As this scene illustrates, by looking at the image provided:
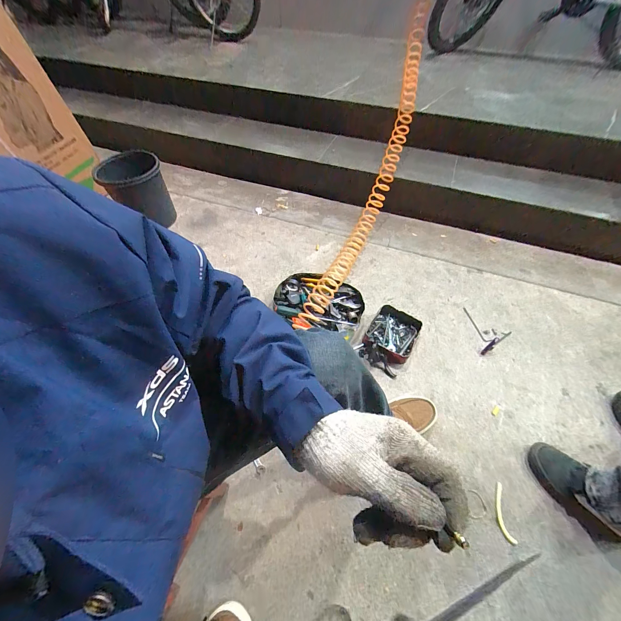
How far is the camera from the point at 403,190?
1.19 metres

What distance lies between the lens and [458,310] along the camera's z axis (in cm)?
97.3

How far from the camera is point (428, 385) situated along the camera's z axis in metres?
0.87

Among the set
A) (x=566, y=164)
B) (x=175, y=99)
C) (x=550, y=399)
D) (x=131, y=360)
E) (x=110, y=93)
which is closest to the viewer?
(x=131, y=360)

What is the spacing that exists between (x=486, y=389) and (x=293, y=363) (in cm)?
77.5

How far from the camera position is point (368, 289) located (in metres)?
1.06

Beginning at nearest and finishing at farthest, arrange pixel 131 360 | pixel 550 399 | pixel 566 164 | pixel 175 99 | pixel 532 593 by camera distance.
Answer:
pixel 131 360 < pixel 532 593 < pixel 550 399 < pixel 566 164 < pixel 175 99

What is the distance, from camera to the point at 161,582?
214mm

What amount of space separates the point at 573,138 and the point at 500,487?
1.24 m

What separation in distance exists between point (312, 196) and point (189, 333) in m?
1.25

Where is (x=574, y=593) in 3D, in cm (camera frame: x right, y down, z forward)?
(56.4, 60.4, 60.4)

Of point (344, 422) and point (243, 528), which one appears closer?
point (344, 422)

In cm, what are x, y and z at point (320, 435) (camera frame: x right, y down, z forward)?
(0.9, 10.8, 24.3)

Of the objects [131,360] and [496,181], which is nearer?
[131,360]

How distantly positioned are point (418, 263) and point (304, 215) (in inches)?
21.97

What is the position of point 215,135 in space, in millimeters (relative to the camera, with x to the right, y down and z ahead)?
(-493, -913, 1473)

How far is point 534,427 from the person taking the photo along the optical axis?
78.0 centimetres

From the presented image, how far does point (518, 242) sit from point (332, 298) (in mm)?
794

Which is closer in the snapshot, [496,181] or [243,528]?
[243,528]

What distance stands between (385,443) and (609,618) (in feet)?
2.81

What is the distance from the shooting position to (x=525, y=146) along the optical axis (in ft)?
3.65

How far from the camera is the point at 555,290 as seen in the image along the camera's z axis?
997mm

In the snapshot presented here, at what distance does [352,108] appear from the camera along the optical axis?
1328 millimetres
